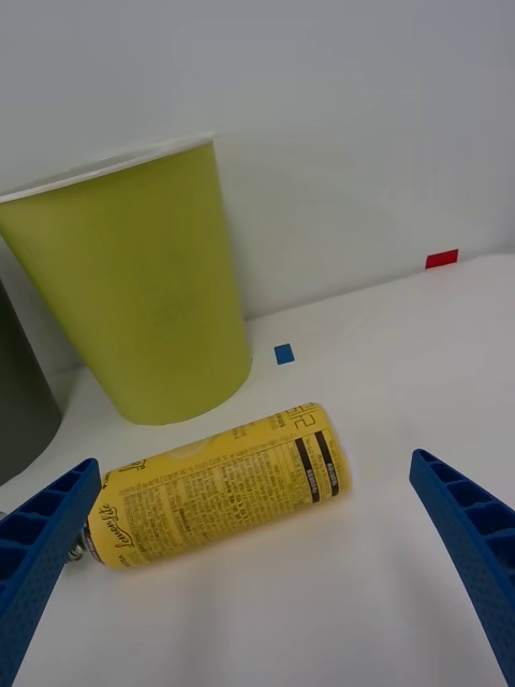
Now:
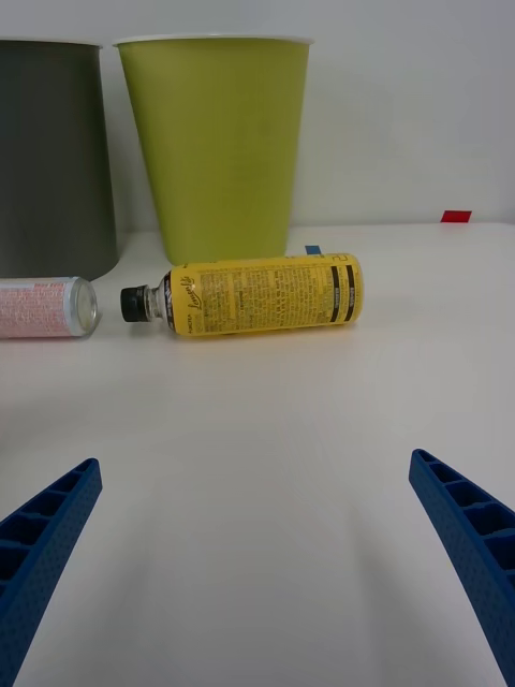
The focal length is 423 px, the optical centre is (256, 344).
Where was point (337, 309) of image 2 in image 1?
[317, 493]
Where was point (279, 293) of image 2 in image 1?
[233, 498]
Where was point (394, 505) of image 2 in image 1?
out of view
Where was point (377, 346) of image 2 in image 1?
[382, 525]
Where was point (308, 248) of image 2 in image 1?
[278, 351]
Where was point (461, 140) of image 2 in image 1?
[425, 179]
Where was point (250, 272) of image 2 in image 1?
[189, 476]
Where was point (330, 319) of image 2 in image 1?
[312, 502]
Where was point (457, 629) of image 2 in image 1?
out of view
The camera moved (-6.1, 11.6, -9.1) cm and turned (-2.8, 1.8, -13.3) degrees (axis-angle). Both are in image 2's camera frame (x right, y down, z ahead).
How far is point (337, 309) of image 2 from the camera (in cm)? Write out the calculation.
In image 1: (317, 493)
Lens distortion: small
With the camera's turn undone = (317, 493) rotated by (2.8, -1.8, 13.3) degrees = (270, 478)
Disparity in y = 478 - 309 = 169 px
Pixels from centre = 478 - 344 = 134 px
Depth = (focal length * move down - pixels from centre * move ahead) / disparity = (423 * 11.6 - 134 * (-9.1)) / 169 = (4906.8 - (-1219.4)) / 169 = 6126.2 / 169 = 36.2 cm
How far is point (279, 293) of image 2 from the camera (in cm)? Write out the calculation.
In image 1: (233, 498)
Lens distortion: small
With the camera's turn undone = (233, 498) rotated by (2.8, -1.8, 13.3) degrees = (188, 465)
Disparity in y = 465 - 293 = 172 px
Pixels from centre = 465 - 344 = 121 px
Depth = (focal length * move down - pixels from centre * move ahead) / disparity = (423 * 11.6 - 121 * (-9.1)) / 172 = (4906.8 - (-1101.1)) / 172 = 6007.9 / 172 = 34.9 cm
